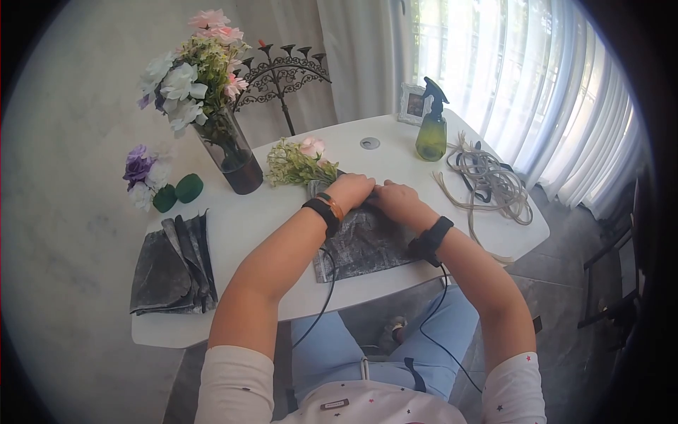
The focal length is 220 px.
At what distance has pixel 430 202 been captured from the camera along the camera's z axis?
1.496ft

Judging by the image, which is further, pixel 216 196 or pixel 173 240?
pixel 216 196

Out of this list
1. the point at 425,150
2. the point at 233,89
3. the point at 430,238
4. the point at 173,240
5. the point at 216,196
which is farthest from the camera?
the point at 216,196

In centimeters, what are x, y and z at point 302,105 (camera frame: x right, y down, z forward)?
(-11.1, -73.4, 126.0)

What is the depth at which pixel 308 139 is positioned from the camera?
54.3cm

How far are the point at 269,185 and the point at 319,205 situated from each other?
10.56 inches

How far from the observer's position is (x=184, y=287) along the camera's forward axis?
1.314 ft

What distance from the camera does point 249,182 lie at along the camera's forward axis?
0.533m

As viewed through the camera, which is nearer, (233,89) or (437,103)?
(233,89)

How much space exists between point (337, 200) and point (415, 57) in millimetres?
1064

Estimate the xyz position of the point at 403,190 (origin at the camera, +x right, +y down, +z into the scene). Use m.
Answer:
(0.153, -0.052, 0.372)

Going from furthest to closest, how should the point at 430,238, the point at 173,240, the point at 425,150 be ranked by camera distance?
the point at 425,150, the point at 173,240, the point at 430,238

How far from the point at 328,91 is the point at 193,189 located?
4.152 ft

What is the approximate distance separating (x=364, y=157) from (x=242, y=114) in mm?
878

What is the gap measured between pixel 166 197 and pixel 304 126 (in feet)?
3.312

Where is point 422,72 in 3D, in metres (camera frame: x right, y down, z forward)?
(0.552, -0.787, 0.867)

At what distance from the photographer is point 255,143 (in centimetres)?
128.3

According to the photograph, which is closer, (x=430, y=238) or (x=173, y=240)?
(x=430, y=238)

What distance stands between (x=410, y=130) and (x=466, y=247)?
0.459 metres

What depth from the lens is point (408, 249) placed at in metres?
0.377

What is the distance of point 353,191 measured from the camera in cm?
37.3

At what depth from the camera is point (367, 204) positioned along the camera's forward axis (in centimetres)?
43.7

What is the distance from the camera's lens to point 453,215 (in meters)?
0.418
